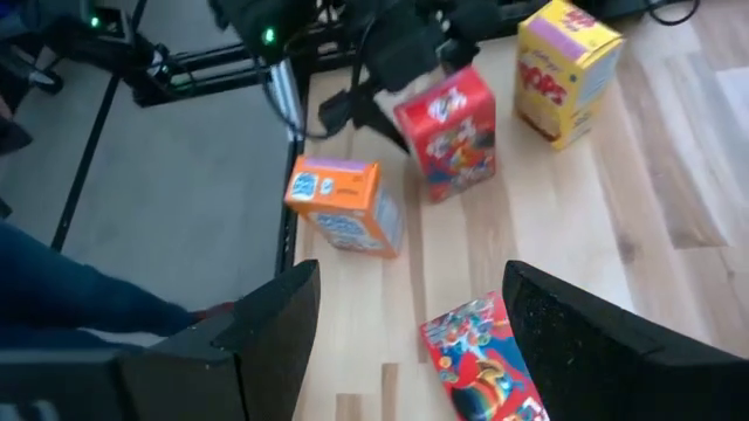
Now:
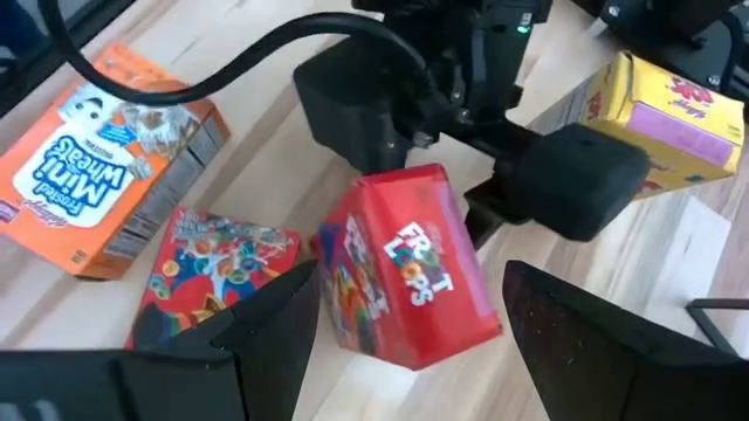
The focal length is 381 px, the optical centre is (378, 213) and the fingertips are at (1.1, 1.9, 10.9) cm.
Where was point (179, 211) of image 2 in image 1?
[423, 328]
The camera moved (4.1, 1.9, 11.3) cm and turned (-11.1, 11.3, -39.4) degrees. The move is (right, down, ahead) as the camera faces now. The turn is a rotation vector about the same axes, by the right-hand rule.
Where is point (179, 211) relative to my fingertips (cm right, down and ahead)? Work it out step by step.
Same point in image 1: (423, 328)
Lens distortion: small
Corrected for the turn = (423, 328) rotated by (11.1, -11.3, 39.4) degrees = (296, 235)
Shift in x = 296 − 179 = 117 px
Pixels from centre = 296 − 378 = -82 px
Depth = (focal length × move right − pixels from centre × move ahead) ÷ shift = (381 × 4.1 − (-82) × 11.3) ÷ 117 = (1562.1 − (-926.6)) ÷ 117 = 2488.7 ÷ 117 = 21.3 cm
Right of the camera = (x − centre x) × depth ÷ focal length = (179 − 378) × 21.3 ÷ 381 = -11.1 cm
Down from the camera = (y − centre y) × depth ÷ focal length = (211 − 213) × 21.3 ÷ 381 = -0.1 cm
From the fingertips = (right, down, depth) − fingertips = (-11.1, -0.1, 21.3) − (1.1, 1.9, 10.9) = (-12.2, -2.0, 10.4) cm
Between the fingers? no
